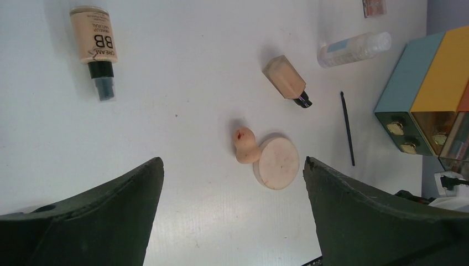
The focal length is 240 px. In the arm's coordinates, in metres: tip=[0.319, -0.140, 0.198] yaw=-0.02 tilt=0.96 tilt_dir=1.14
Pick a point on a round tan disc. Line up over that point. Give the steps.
Round tan disc: pixel (276, 167)
Spot straight below the gripper: (163, 143)
Error right in the picture ≈ 0.179 m
Error up in the picture ≈ -0.046 m
Picture right, in the arm's axes = (cos(yaw), sin(yaw)) = (cos(-0.02), sin(-0.02)) = (1.000, -0.020)
Picture up, in the arm's axes = (-sin(yaw), cos(yaw)) = (0.020, 1.000)
Move = error right · picture right + error up · picture up = 0.179 · (1.000, -0.020) + (-0.046) · (0.020, 1.000) = (0.178, -0.050) m
New position = tip + move = (0.319, -0.140) + (0.178, -0.050) = (0.497, -0.190) m
Distance to move = √(0.178² + (-0.050)²) = 0.185 m
Lined up already (within 0.02 m)? 0.185 ≥ 0.02, so no
